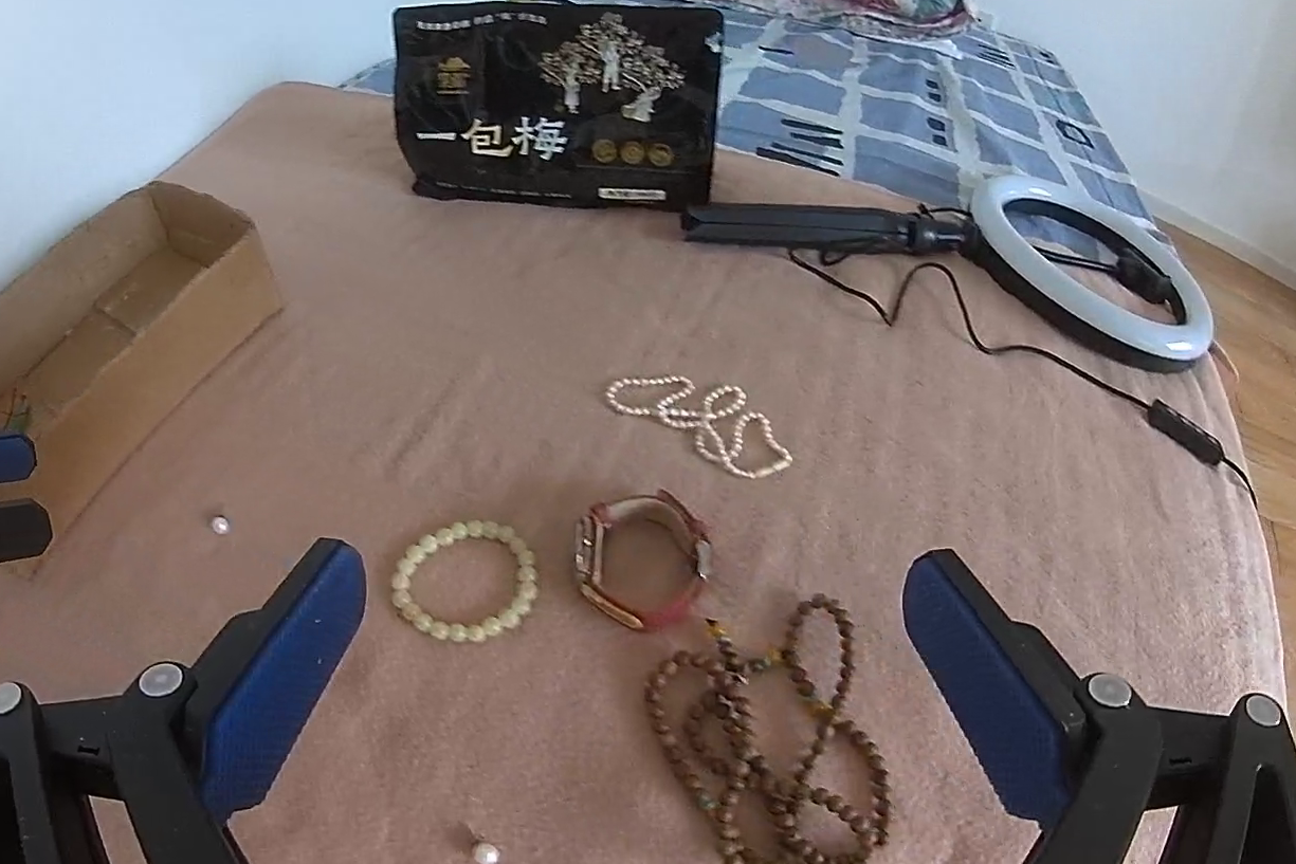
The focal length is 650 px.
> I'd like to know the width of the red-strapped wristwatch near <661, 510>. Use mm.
roughly 56mm
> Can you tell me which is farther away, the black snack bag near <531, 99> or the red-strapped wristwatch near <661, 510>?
Looks like the black snack bag.
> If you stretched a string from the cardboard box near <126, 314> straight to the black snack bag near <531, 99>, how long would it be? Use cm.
My estimate is 33.1cm.
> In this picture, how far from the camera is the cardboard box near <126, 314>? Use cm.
35.9cm.
